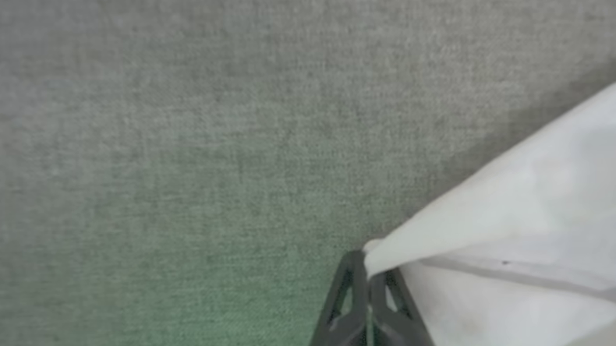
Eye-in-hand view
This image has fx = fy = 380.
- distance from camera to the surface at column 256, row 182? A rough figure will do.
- about 104 mm
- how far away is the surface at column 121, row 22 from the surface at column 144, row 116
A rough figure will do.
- about 26 mm
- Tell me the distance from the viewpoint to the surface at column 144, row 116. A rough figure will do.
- about 109 mm
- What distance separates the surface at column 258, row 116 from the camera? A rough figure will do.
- about 105 mm
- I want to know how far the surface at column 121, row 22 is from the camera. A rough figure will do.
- about 112 mm
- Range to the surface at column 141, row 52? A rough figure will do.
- about 110 mm
